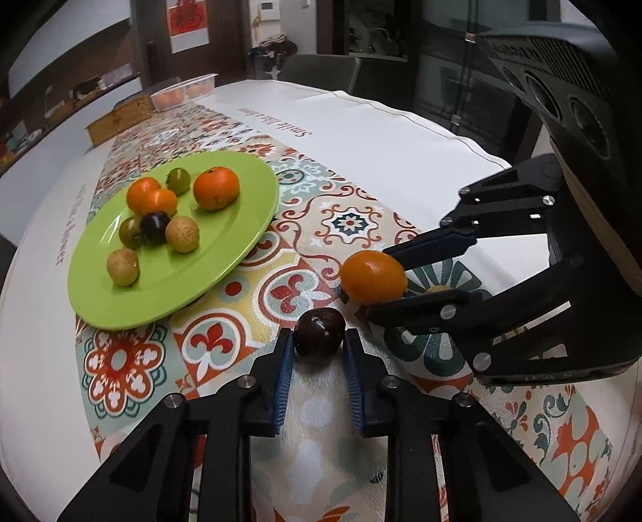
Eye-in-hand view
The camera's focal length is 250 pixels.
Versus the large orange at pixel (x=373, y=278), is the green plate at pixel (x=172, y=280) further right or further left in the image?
left
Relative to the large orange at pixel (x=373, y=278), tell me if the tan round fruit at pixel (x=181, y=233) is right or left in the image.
left
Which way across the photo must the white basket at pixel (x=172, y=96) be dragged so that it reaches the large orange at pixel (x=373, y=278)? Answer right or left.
right
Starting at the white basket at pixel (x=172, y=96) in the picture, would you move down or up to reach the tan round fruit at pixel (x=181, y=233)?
down
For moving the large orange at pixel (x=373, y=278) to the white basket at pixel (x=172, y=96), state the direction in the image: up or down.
up
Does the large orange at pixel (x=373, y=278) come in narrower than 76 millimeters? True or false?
true
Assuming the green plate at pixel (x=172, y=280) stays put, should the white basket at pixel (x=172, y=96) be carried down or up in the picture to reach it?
down
